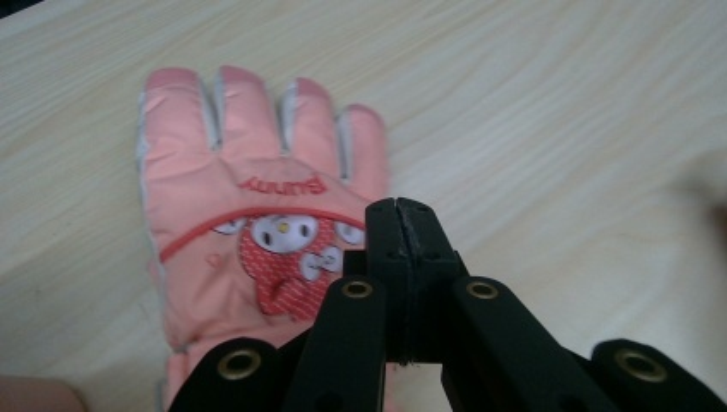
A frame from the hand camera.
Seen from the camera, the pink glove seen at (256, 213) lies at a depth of 138 mm.
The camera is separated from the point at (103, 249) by 181 mm.
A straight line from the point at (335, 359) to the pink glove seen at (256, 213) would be 92 mm long.
